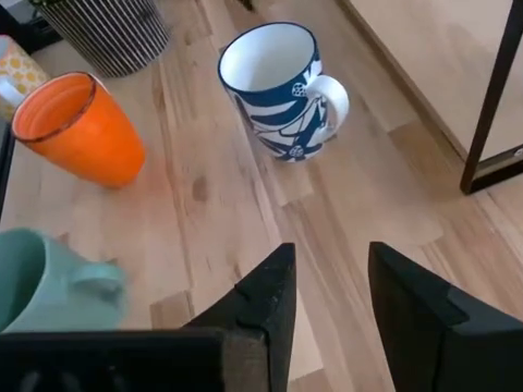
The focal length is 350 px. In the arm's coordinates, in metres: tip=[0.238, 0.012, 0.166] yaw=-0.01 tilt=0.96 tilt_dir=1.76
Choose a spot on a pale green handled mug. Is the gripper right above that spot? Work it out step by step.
Pale green handled mug: pixel (25, 288)
Where the gripper would land: (382, 351)
Gap right in the image ≈ -0.287 m
Gap up in the image ≈ 0.051 m
Image right, in the arm's axes = (cos(yaw), sin(yaw)) = (cos(-0.01), sin(-0.01)) = (1.000, -0.010)
Image up, in the arm's axes = (-sin(yaw), cos(yaw)) = (0.010, 1.000)
Move = gap right · image right + gap up · image up = -0.287 · (1.000, -0.010) + 0.051 · (0.010, 1.000) = (-0.286, 0.054) m
Goal = tip + move = (0.238, 0.012) + (-0.286, 0.054) = (-0.048, 0.066) m
Distance to move = √((-0.286)² + 0.054²) = 0.291 m
Lined up (within 0.02 m)? 0.291 ≥ 0.02, so no
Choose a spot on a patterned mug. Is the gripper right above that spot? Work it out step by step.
Patterned mug: pixel (281, 92)
Where the gripper would land: (382, 351)
Gap right in the image ≈ -0.047 m
Gap up in the image ≈ 0.169 m
Image right, in the arm's axes = (cos(yaw), sin(yaw)) = (cos(-0.01), sin(-0.01)) = (1.000, -0.010)
Image up, in the arm's axes = (-sin(yaw), cos(yaw)) = (0.010, 1.000)
Move = gap right · image right + gap up · image up = -0.047 · (1.000, -0.010) + 0.169 · (0.010, 1.000) = (-0.045, 0.169) m
Goal = tip + move = (0.238, 0.012) + (-0.045, 0.169) = (0.193, 0.181) m
Distance to move = √((-0.045)² + 0.169²) = 0.175 m
Lined up (within 0.02 m)? 0.175 ≥ 0.02, so no
